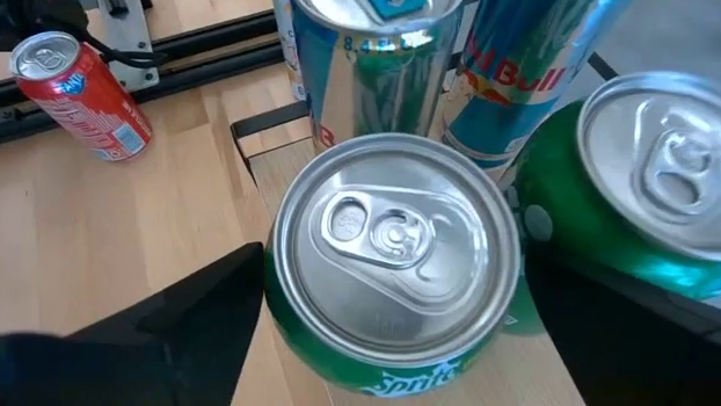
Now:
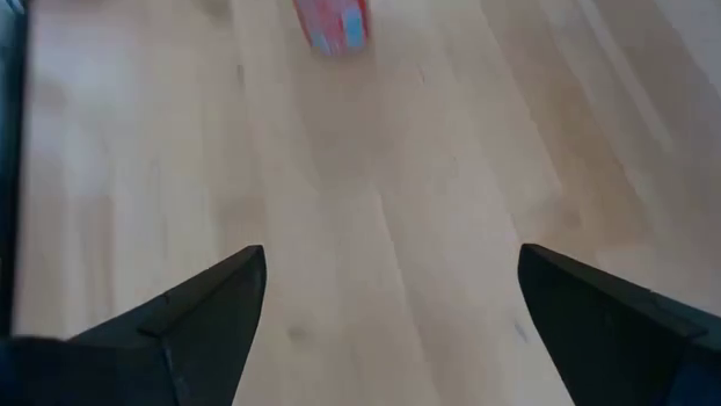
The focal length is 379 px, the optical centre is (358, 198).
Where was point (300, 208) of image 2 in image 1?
out of view
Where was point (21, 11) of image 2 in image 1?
out of view
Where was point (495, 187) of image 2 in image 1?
out of view
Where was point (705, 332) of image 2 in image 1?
on the gripper
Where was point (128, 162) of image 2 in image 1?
out of view
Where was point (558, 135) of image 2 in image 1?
out of view
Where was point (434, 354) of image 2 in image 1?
out of view
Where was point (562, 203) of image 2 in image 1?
out of view
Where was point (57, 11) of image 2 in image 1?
out of view
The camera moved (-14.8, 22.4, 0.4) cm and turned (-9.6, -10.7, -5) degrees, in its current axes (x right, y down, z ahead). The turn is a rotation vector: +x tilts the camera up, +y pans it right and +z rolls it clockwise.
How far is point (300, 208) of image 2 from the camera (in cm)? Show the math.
In image 1: out of view, so can't triangulate
Depth by eye ~ 31.7 cm
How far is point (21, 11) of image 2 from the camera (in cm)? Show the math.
In image 1: out of view, so can't triangulate
Depth by eye ~ 44.0 cm
